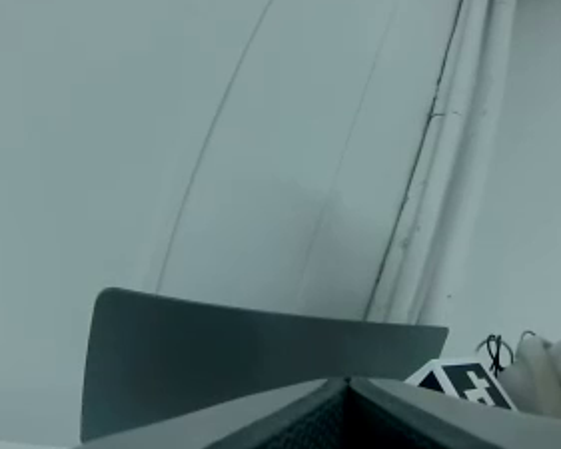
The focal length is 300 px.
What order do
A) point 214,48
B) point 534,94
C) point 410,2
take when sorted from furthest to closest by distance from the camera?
point 534,94
point 410,2
point 214,48

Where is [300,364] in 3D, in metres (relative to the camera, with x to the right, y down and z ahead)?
(0.028, 0.237, 0.481)

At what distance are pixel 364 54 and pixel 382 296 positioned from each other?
576 millimetres

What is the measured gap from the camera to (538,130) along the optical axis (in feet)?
2.751

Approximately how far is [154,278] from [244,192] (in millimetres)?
200

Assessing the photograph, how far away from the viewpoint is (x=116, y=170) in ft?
1.360

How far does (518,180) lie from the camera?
0.862 m

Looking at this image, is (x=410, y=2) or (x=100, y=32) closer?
(x=100, y=32)

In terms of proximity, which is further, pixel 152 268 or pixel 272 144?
pixel 272 144

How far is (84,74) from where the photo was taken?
371mm

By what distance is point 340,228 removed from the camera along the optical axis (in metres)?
0.644

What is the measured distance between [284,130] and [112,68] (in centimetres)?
29.3

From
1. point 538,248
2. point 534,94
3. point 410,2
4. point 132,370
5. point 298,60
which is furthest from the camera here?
point 534,94

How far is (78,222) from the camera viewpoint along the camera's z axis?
397 millimetres

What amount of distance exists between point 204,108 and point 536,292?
1.054m

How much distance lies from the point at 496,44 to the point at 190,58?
1.048 metres

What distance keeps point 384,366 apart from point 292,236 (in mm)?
359

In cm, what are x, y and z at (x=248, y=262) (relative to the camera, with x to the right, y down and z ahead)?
(-5.8, 6.8, 54.5)

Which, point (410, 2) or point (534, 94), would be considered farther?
point (534, 94)

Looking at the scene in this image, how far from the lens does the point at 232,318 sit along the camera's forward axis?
406 mm

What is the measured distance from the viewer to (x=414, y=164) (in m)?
0.743

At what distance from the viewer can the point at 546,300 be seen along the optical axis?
71.0 centimetres

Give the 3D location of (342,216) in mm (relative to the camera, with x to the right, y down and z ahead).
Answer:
(133, -18, 643)
